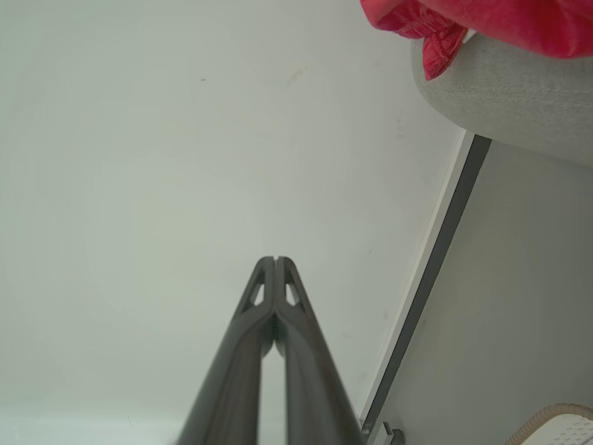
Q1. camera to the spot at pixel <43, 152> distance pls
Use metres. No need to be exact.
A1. Somewhere near 0.56 metres.

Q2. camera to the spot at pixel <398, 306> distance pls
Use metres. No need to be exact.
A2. Somewhere near 0.81 metres.

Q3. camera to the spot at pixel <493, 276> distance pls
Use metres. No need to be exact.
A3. Somewhere near 0.62 metres.

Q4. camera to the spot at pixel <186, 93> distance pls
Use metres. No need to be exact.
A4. Somewhere near 0.56 metres.

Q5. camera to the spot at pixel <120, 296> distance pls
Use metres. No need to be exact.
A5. Somewhere near 0.71 metres.

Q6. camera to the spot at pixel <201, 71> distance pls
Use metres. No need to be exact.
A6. Somewhere near 0.55 metres.

